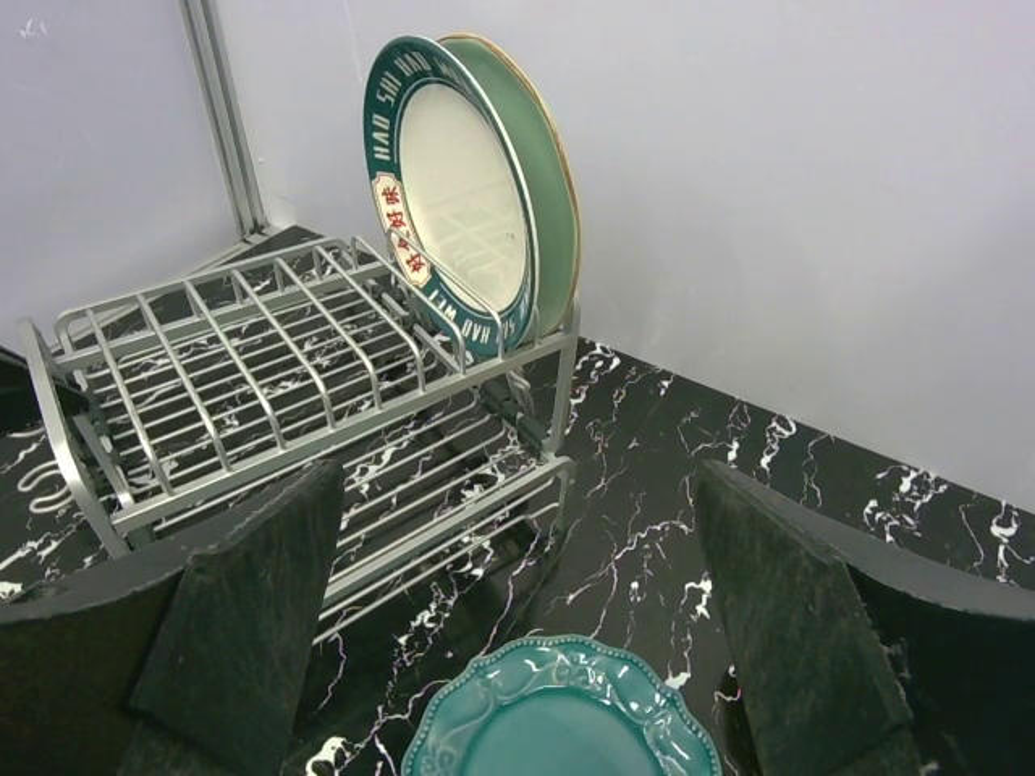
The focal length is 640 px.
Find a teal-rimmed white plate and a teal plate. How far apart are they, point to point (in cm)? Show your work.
Teal-rimmed white plate: at (447, 178), depth ≈ 41.4 cm
Teal plate: at (561, 704), depth ≈ 44.4 cm
Gap across the image ≈ 36.8 cm
Depth gap = 44.4 - 41.4 = 3.0 cm
Straight-line distance = √(gap across the image² + depth gap²) = √(36.8² + 3.0²) = 36.9 cm
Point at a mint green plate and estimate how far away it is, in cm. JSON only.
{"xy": [523, 112], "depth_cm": 31.8}
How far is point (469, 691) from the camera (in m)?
0.434
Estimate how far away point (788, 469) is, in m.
0.636
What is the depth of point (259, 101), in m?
0.815
